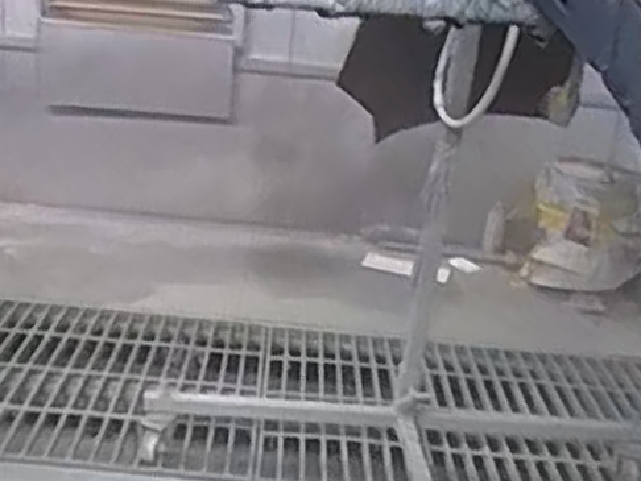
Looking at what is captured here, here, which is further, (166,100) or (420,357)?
(166,100)

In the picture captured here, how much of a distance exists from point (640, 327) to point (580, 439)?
602 mm

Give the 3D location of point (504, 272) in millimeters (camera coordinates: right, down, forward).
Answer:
(532, 91, 2616)

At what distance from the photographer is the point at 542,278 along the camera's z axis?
8.151 ft

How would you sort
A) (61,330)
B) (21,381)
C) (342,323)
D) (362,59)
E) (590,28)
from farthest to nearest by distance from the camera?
(342,323), (61,330), (21,381), (362,59), (590,28)

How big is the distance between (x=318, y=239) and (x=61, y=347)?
86.7 centimetres

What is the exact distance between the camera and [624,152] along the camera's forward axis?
7.713 feet

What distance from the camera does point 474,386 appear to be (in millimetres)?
2057

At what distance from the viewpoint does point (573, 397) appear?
203.9 centimetres

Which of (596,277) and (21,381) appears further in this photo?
(596,277)

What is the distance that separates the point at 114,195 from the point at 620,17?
2.323m

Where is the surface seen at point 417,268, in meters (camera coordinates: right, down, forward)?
(0.279, 0.080, 2.600)

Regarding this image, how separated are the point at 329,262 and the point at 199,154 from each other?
49.9 cm

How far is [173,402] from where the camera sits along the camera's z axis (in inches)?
65.30

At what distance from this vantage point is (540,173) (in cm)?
237.4

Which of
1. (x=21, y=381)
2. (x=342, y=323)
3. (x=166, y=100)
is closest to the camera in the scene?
(x=21, y=381)

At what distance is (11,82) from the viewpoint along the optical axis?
8.447ft

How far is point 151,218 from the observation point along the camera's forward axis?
2635mm

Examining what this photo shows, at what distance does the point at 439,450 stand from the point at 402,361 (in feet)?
1.123

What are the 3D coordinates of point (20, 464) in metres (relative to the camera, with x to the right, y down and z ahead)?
(-0.535, 0.400, 1.579)

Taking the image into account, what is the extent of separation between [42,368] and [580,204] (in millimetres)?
1394

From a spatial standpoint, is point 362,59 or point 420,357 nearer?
point 362,59

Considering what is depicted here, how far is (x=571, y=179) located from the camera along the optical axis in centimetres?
239.8
